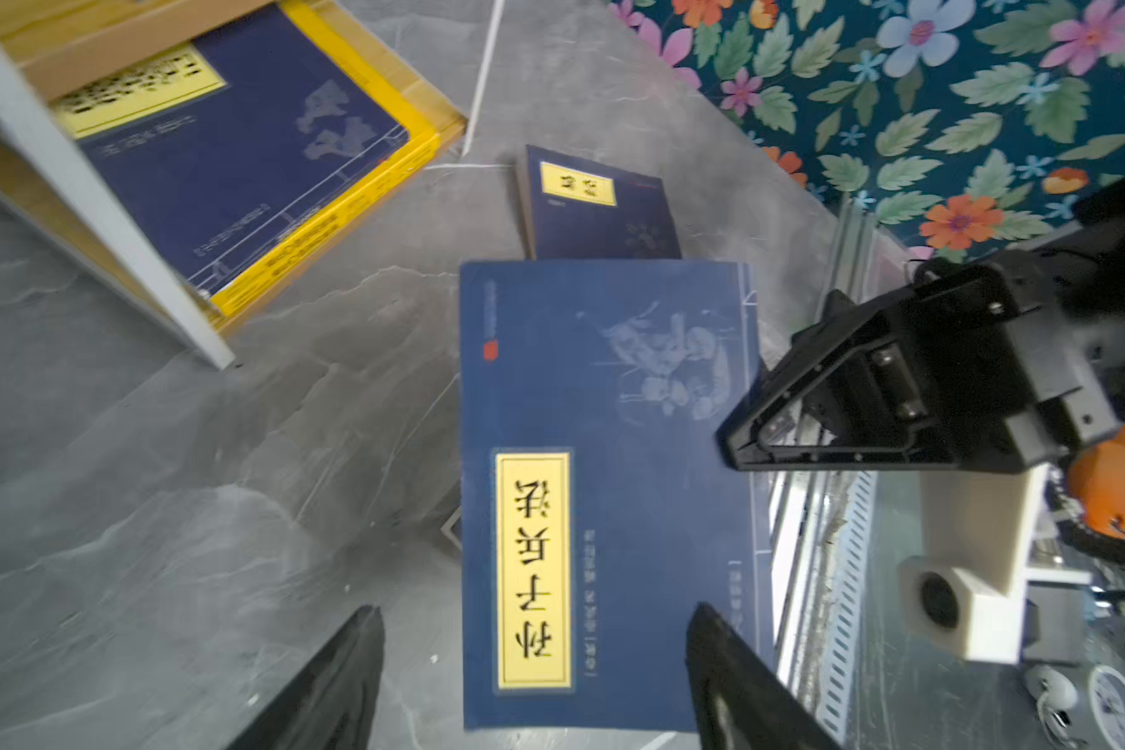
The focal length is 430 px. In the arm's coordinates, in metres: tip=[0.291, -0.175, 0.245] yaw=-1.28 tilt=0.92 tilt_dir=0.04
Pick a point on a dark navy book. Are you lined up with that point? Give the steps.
Dark navy book: at (612, 520)
Spot straight below the gripper: (465, 611)
Offset right in the picture ~ 0.055 m
Offset up in the picture ~ 0.031 m
Picture right, in the arm's axes = (cos(yaw), sin(yaw)) = (cos(-1.28), sin(-1.28)) = (0.287, -0.958)
Picture up, in the arm's axes = (-sin(yaw), cos(yaw)) = (0.958, 0.287)
Move = offset right * picture right + offset up * picture up = 0.055 * (0.287, -0.958) + 0.031 * (0.958, 0.287) = (0.045, -0.044) m
Target = tip + move = (0.291, -0.175) + (0.045, -0.044) = (0.336, -0.219) m
Length of the move = sqrt(0.045**2 + (-0.044)**2) = 0.063 m
Lined up (within 0.02 m)? 0.063 >= 0.02, so no
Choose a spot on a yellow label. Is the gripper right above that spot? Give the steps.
Yellow label: at (532, 475)
Spot straight below the gripper: (465, 611)
Offset right in the picture ~ 0.021 m
Offset up in the picture ~ 0.048 m
Picture right, in the arm's axes = (cos(yaw), sin(yaw)) = (cos(-1.28), sin(-1.28)) = (0.287, -0.958)
Picture up, in the arm's axes = (-sin(yaw), cos(yaw)) = (0.958, 0.287)
Move = offset right * picture right + offset up * picture up = 0.021 * (0.287, -0.958) + 0.048 * (0.958, 0.287) = (0.052, -0.006) m
Target = tip + move = (0.291, -0.175) + (0.052, -0.006) = (0.343, -0.181) m
Length of the move = sqrt(0.052**2 + (-0.006)**2) = 0.052 m
Lined up (within 0.02 m)? 0.052 >= 0.02, so no
